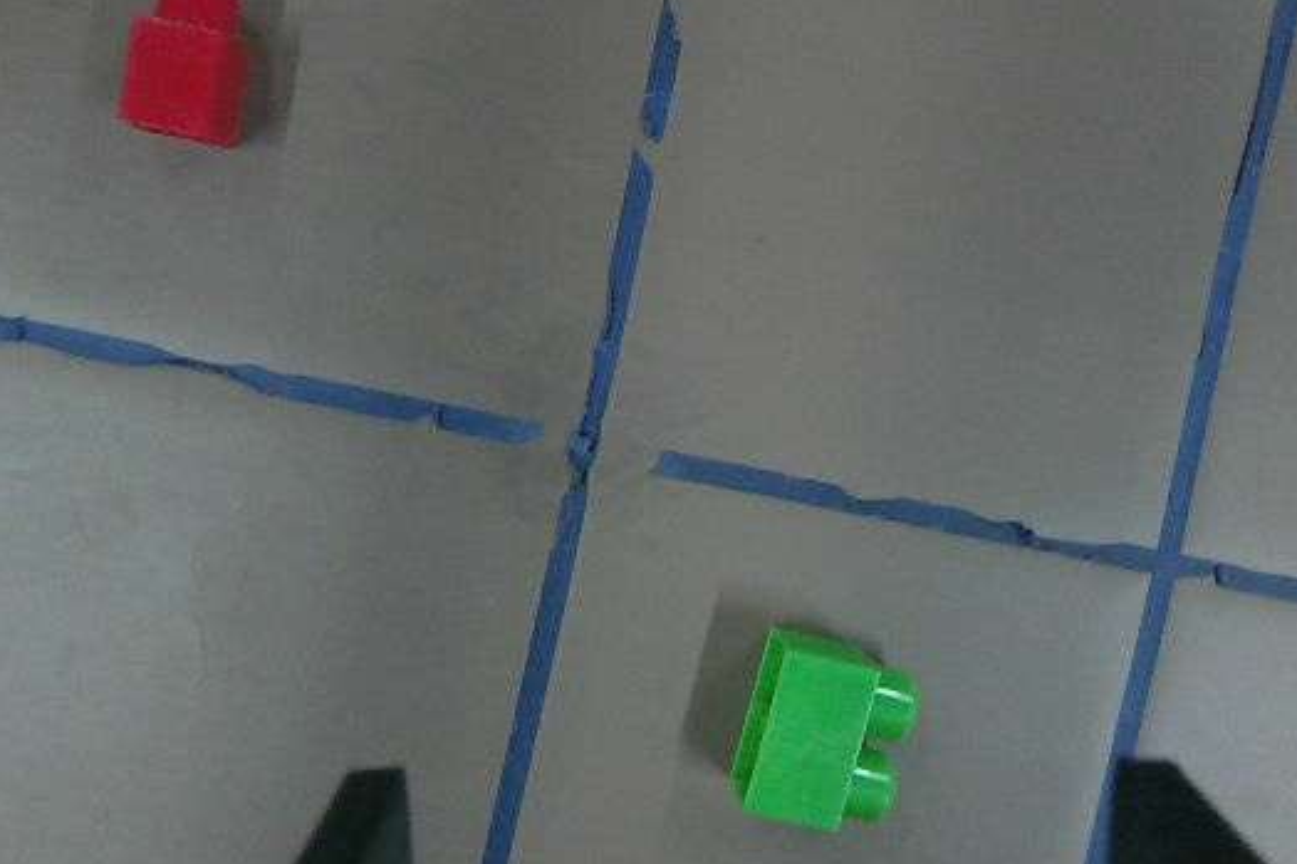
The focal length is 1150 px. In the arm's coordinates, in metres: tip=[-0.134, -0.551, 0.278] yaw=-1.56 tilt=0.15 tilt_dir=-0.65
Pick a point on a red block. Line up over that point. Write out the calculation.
Red block: pixel (186, 58)
Where the gripper would land: (633, 532)
Error right in the image ≈ -0.151 m
Error up in the image ≈ 0.172 m
Image right, in the arm's axes = (cos(yaw), sin(yaw)) = (cos(-1.56), sin(-1.56)) = (0.011, -1.000)
Image up, in the arm's axes = (-sin(yaw), cos(yaw)) = (1.000, 0.011)
Move = error right · image right + error up · image up = -0.151 · (0.011, -1.000) + 0.172 · (1.000, 0.011) = (0.170, 0.153) m
New position = tip + move = (-0.134, -0.551) + (0.170, 0.153) = (0.036, -0.398) m
Distance to move = √(0.170² + 0.153²) = 0.229 m
Lined up already (within 0.02 m)? 0.229 ≥ 0.02, so no
